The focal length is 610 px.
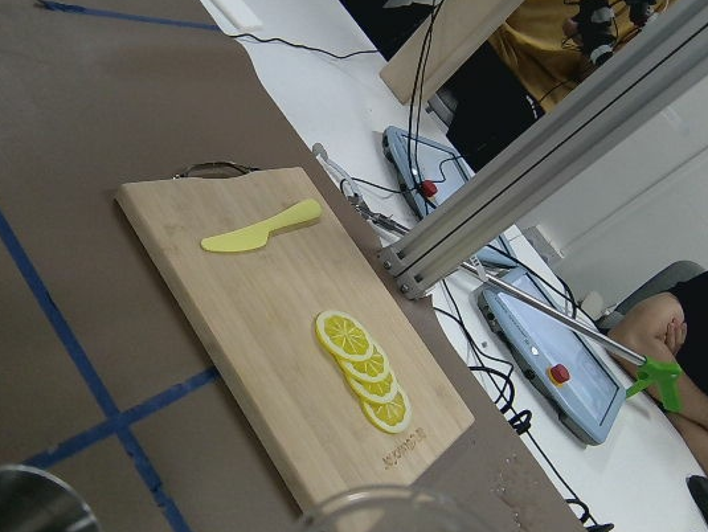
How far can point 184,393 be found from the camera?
0.437 meters

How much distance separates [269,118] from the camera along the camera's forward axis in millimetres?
732

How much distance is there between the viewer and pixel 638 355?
110.4cm

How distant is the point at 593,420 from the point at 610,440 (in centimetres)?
9.7

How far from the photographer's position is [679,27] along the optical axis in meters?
0.500

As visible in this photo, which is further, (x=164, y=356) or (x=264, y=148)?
(x=264, y=148)

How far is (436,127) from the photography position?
4.480ft

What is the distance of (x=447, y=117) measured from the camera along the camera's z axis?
1.629 meters

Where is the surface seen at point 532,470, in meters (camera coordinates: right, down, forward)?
(0.191, 0.219, 0.663)

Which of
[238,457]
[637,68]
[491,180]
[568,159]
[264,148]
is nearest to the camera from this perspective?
[238,457]

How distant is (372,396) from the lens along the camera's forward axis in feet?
1.730

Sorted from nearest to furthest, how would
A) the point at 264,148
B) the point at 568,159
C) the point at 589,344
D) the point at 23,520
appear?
the point at 23,520 → the point at 568,159 → the point at 264,148 → the point at 589,344

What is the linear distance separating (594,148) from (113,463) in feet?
1.533

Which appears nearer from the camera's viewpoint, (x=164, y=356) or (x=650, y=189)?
(x=164, y=356)

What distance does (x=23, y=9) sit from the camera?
56.2cm

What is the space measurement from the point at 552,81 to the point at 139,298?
1.390 metres

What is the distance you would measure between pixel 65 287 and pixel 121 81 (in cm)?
26.1

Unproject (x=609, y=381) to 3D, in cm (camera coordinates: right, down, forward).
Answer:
(45.3, 20.6, 110.4)

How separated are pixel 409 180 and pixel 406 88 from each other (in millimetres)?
339

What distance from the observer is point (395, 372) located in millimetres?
580

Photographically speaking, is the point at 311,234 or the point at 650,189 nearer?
the point at 311,234

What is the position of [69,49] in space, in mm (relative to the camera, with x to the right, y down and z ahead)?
(-270, -205, 570)

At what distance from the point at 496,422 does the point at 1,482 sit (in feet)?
1.922
